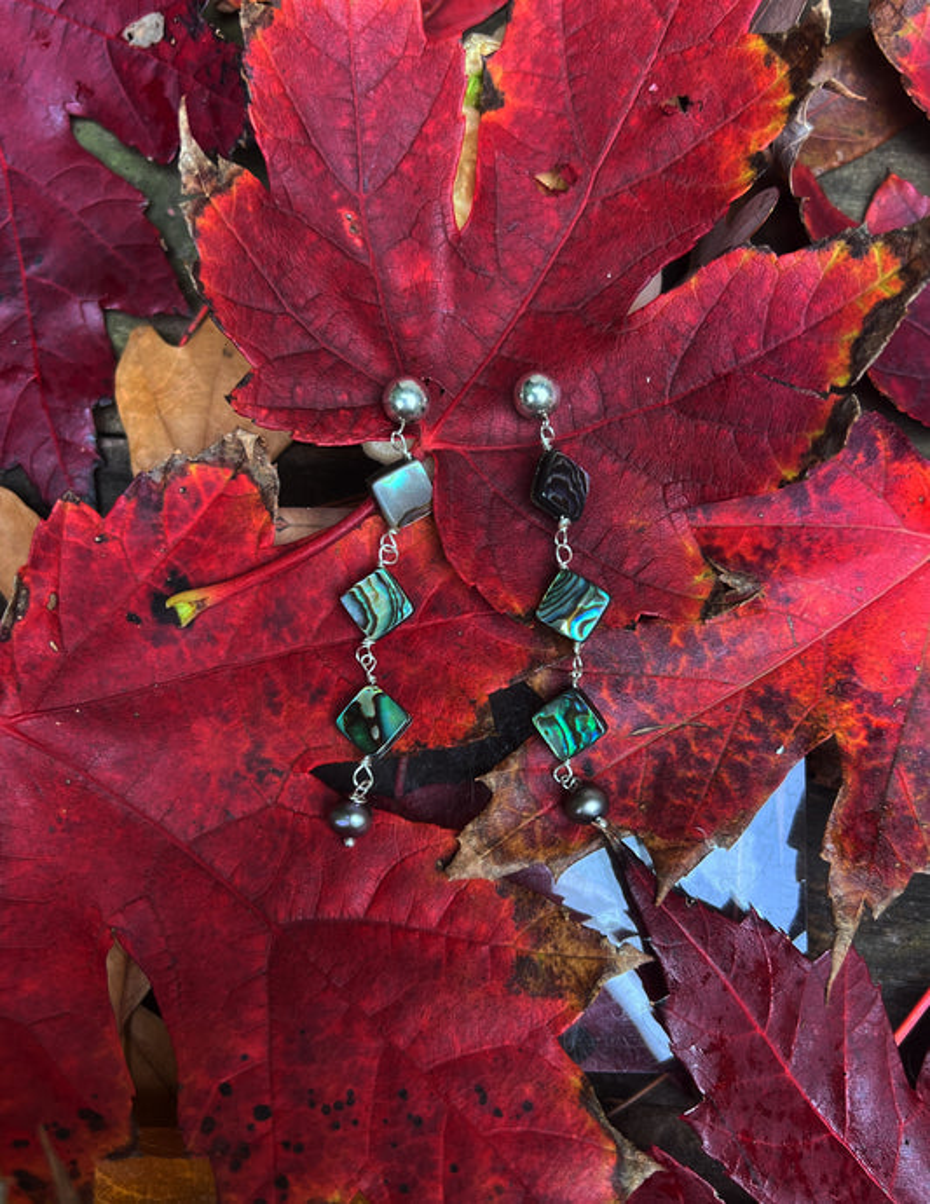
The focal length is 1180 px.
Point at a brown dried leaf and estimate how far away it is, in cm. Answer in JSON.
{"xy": [180, 395], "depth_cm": 19.1}
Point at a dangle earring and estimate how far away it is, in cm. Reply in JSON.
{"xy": [382, 608], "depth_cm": 17.1}
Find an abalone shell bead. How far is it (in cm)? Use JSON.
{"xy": [569, 725], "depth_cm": 18.0}
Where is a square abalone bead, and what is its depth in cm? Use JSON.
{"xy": [372, 721], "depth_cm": 17.3}
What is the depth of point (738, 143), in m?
0.159
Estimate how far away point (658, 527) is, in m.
0.172
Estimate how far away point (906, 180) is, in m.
0.202
